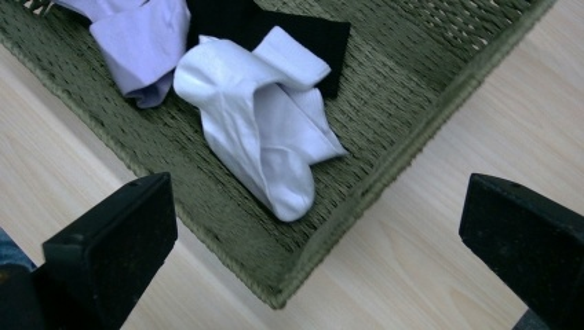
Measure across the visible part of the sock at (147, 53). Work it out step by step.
Physical size ≈ 7.5 cm
Edges: (110, 70), (185, 38)
Size in the image = √((185 − 110)² + (70 − 38)²) = 82 px
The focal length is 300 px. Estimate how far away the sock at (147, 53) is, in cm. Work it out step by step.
Depth = focal length × physical size / size in the image = 300 × 7.5 / 82 = 27.4 cm
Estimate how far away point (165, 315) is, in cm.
28.0
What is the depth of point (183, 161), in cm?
27.0
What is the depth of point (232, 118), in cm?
24.2
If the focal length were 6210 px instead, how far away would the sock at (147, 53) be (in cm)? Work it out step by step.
Depth = focal length × physical size / size in the image = 6210 × 7.5 / 82 = 568.0 cm
